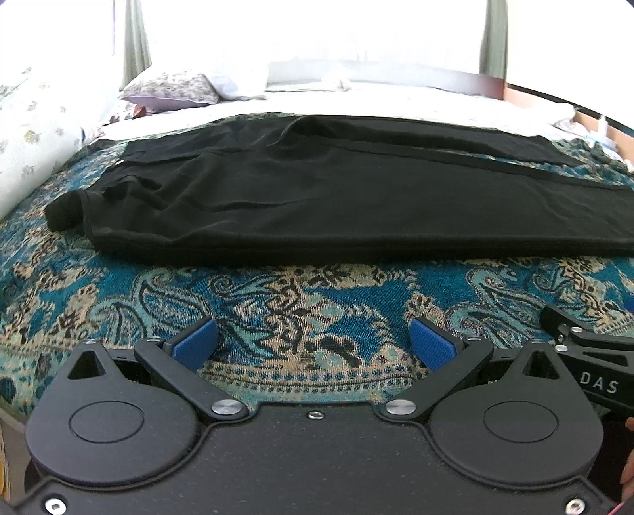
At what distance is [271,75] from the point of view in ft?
4.830

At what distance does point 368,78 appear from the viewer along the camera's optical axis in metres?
1.488

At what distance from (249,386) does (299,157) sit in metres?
0.268

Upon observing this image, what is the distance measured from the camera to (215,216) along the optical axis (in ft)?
0.721

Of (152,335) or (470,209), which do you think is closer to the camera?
(152,335)

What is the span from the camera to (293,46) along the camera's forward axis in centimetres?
138.5

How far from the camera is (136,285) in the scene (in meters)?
0.167

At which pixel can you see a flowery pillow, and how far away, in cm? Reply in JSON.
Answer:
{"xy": [170, 89], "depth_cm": 91.4}

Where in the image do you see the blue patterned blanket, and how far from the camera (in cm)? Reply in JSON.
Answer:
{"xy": [300, 301], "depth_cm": 15.4}

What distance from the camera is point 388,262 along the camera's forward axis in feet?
0.580

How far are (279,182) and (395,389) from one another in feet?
0.703

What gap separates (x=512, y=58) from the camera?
115.3 centimetres

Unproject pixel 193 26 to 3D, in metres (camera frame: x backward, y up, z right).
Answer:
(-1.255, 1.309, -0.708)

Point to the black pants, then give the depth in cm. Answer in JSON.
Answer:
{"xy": [357, 198], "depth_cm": 24.4}

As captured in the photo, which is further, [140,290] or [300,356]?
[140,290]

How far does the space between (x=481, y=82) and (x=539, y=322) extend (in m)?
1.939

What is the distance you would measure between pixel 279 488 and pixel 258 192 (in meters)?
0.242

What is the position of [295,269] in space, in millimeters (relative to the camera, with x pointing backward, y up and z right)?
(-175, -12, -12)

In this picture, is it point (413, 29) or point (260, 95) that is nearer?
point (260, 95)

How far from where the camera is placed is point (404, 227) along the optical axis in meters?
0.207
